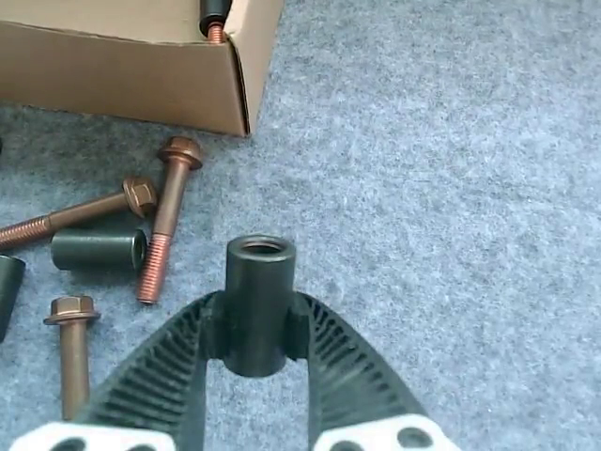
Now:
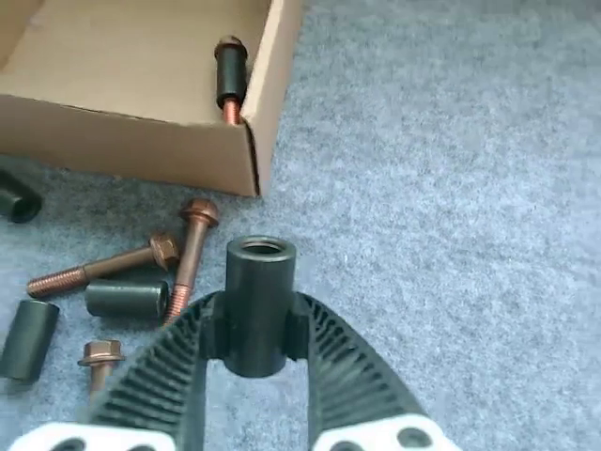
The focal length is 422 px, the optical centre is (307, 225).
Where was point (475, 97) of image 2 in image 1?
[496, 20]
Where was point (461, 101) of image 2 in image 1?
[480, 25]
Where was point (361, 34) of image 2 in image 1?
out of view
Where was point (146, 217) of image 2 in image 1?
[121, 159]
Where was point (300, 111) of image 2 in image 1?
[295, 38]
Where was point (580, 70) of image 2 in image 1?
out of view
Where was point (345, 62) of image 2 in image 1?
out of view
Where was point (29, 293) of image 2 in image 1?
out of view
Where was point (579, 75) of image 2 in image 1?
out of view
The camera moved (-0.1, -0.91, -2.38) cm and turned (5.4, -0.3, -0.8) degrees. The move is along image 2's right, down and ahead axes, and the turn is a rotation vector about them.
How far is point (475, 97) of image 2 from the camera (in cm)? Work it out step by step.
Same point in image 1: (496, 20)
Lens distortion: small
Corrected for the turn = (496, 20) rotated by (-5.4, 0.3, 0.8) degrees = (494, 69)
Shift in y = 69 - 97 = -28 px
Pixels from centre = 69 - 225 = -156 px
Depth = (focal length × move down - pixels from centre × move ahead) / shift = (422 × (-0.91) - (-156) × (-2.38)) / (-28) = (-384.02 - 371.28) / (-28) = -755.3 / (-28) = 27.0 cm
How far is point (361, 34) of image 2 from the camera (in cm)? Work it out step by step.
Same point in image 1: out of view, so can't triangulate
Estimated depth ≈ 27.7 cm
